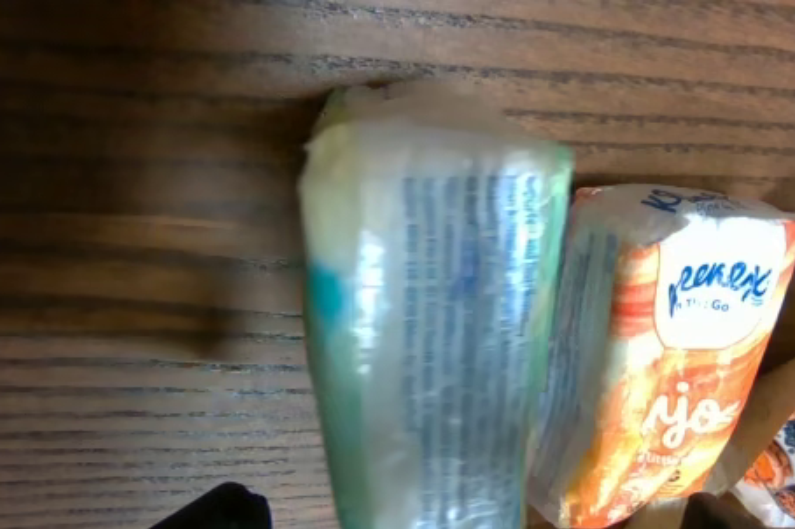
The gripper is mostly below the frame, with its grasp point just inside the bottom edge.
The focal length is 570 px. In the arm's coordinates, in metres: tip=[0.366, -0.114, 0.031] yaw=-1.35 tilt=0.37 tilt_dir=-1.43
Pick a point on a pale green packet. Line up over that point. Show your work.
Pale green packet: pixel (435, 190)
Going straight down, the gripper lands at: (461, 518)
Gap right in the picture ≈ -0.005 m
Gap up in the picture ≈ 0.056 m
Picture right, in the arm's axes = (cos(yaw), sin(yaw)) = (cos(-1.35), sin(-1.35)) = (0.219, -0.976)
Picture up, in the arm's axes = (-sin(yaw), cos(yaw)) = (0.976, 0.219)
Move = gap right × picture right + gap up × picture up = -0.005 × (0.219, -0.976) + 0.056 × (0.976, 0.219) = (0.054, 0.017) m
Target = tip + move = (0.366, -0.114) + (0.054, 0.017) = (0.420, -0.097) m
Distance to move = √(0.054² + 0.017²) = 0.057 m
Lined up before the move (within 0.02 m)? 0.057 ≥ 0.02, so no
